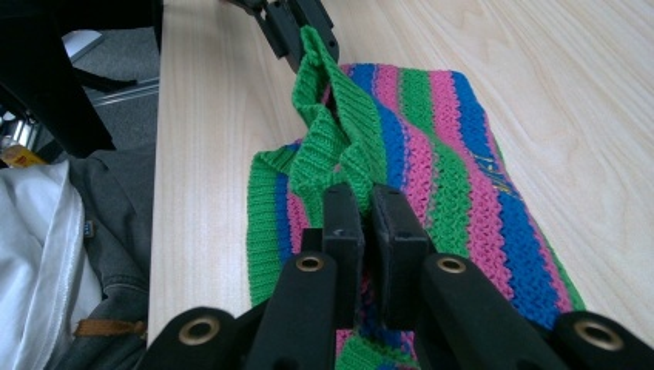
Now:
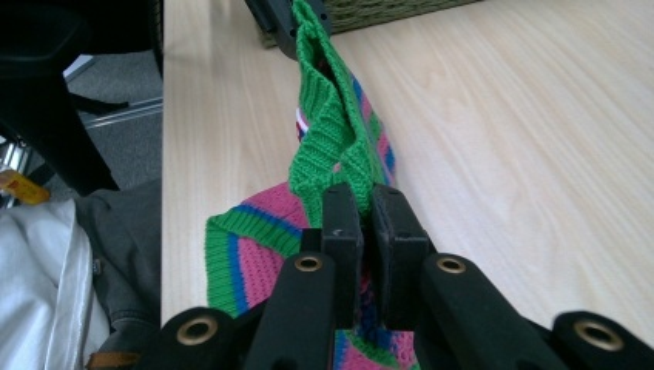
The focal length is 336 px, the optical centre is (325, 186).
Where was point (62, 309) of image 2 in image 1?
[47, 270]
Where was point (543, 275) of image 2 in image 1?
[611, 233]
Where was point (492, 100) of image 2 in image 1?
[540, 40]
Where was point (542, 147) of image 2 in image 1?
[603, 89]
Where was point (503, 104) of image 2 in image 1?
[553, 43]
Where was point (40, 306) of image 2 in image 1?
[21, 264]
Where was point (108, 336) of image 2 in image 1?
[100, 303]
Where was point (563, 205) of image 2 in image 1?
[633, 154]
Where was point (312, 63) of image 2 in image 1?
moved
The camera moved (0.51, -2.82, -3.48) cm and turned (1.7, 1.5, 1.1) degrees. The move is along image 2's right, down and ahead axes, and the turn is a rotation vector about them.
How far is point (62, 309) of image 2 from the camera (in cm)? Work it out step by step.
In image 1: (47, 270)
Lens distortion: small
With the camera's turn undone = (47, 270) rotated by (-1.7, -1.5, -1.1) degrees = (31, 288)
Disparity in x = 31 − 62 = -31 px
Pixels from centre = 31 − 325 = -294 px
Depth = (focal length × move right − pixels from centre × move ahead) / disparity = (336 × 0.51 − (-294) × (-3.48)) / (-31) = (171.36 − 1023.12) / (-31) = -851.76 / (-31) = 27.5 cm
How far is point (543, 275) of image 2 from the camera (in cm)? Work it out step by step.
In image 1: (611, 233)
Lens distortion: small
With the camera's turn undone = (611, 233) rotated by (-1.7, -1.5, -1.1) degrees = (598, 237)
Disparity in x = 598 − 543 = 55 px
Pixels from centre = 598 − 325 = 273 px
Depth = (focal length × move right − pixels from centre × move ahead) / disparity = (336 × 0.51 − 273 × (-3.48)) / 55 = (171.36 − (-950.04)) / 55 = 1121.4 / 55 = 20.4 cm
